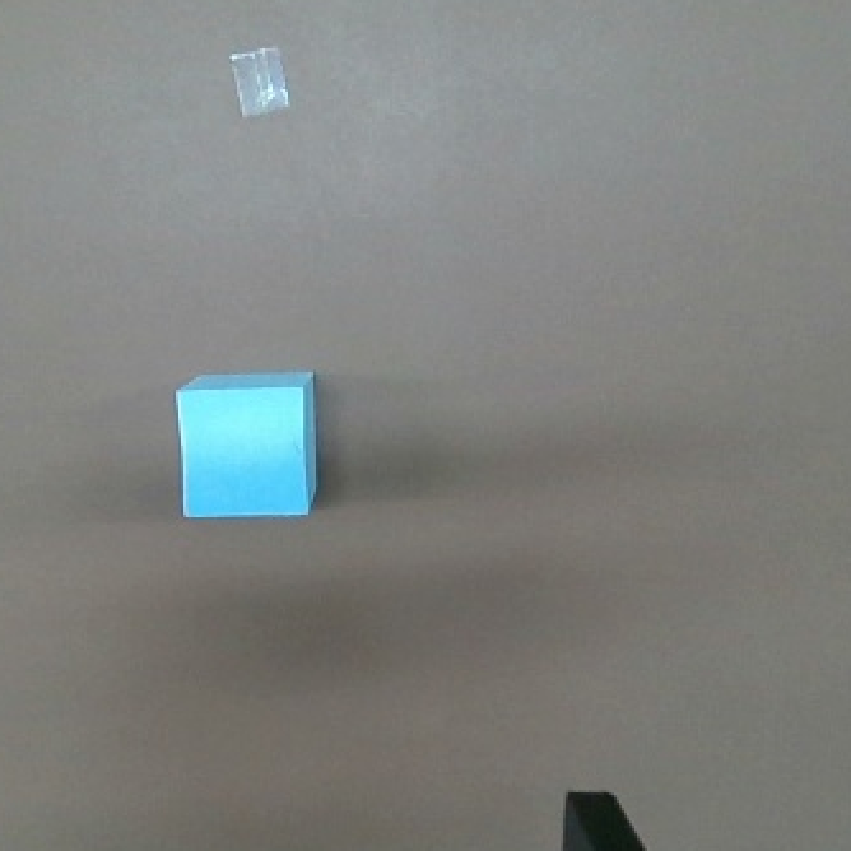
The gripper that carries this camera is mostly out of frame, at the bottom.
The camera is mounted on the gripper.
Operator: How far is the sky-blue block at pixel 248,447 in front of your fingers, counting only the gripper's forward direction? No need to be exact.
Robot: 30 cm.
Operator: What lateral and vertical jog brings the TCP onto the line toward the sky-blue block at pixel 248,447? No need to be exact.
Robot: 3 cm to the left and 3 cm up.
